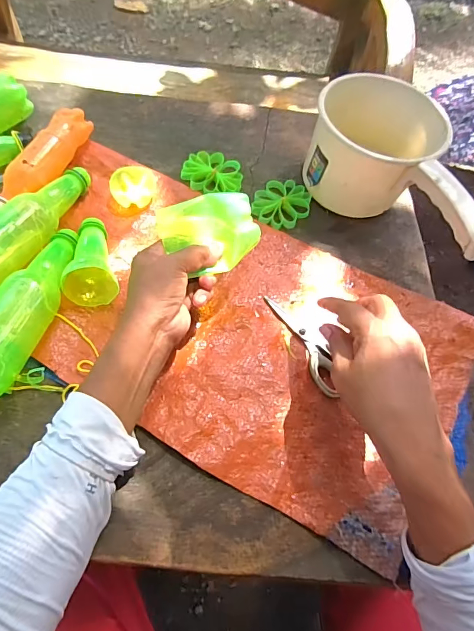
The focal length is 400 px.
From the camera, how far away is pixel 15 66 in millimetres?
1055

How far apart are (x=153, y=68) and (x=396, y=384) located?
3.868ft

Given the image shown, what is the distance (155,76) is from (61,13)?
1.41 metres

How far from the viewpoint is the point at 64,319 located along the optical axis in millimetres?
388

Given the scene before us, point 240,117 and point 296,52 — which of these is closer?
point 240,117

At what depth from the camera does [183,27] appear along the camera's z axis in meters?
2.05

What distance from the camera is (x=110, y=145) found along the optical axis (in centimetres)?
53.4

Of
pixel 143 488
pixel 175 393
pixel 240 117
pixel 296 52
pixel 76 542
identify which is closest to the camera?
pixel 76 542

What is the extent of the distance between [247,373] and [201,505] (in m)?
0.13

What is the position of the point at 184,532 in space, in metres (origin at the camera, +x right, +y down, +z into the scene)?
(-0.045, 0.183, 0.327)

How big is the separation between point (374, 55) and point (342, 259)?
2.492 feet

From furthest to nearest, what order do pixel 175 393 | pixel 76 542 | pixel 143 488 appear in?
1. pixel 175 393
2. pixel 143 488
3. pixel 76 542

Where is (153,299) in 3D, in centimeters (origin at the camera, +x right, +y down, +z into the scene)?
(-7.2, -1.2, 33.0)

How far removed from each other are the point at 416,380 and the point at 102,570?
43.3 cm

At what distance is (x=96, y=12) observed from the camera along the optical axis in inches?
80.04

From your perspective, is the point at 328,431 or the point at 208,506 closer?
the point at 208,506

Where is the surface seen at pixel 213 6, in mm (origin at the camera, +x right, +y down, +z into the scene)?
(-136, -1651, 2165)

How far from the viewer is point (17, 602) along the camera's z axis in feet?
0.78

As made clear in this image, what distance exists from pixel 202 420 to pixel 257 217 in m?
0.27

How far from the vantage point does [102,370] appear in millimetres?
310

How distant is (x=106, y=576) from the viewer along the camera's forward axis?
46.6 centimetres

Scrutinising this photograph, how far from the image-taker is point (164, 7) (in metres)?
2.12
